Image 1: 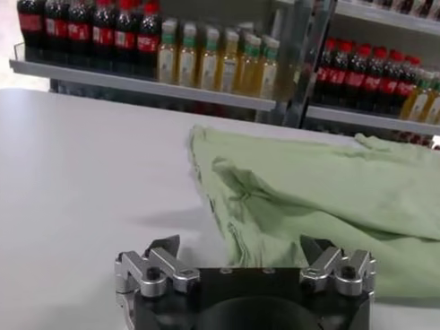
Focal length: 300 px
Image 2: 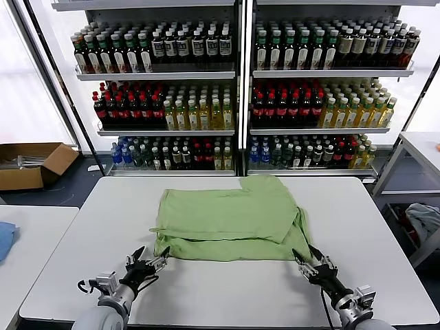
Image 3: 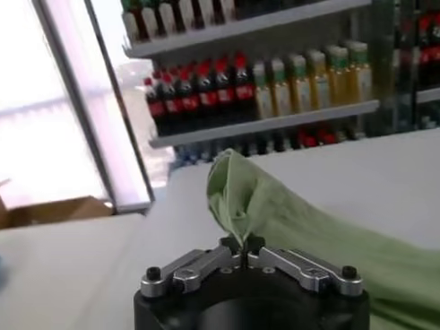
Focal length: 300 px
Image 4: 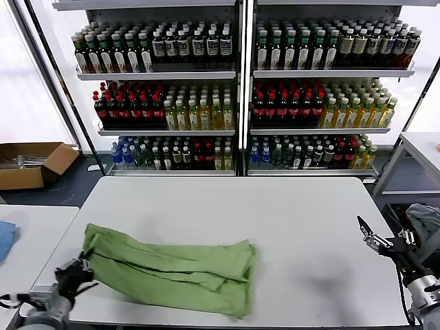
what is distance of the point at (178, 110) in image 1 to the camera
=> The point at (178, 110) in image 1 sits about 1.276 meters away.
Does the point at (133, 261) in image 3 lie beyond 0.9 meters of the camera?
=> No.
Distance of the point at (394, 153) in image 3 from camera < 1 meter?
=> Yes.
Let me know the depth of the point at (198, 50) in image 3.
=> Approximately 1.397 meters.
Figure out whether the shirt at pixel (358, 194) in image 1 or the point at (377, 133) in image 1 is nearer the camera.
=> The shirt at pixel (358, 194) in image 1 is closer to the camera.
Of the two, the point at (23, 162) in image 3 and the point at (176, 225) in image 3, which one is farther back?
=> That's the point at (23, 162) in image 3.
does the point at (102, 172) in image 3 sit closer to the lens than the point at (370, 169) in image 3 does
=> No.
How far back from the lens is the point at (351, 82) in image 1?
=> Close to 1.106 meters.
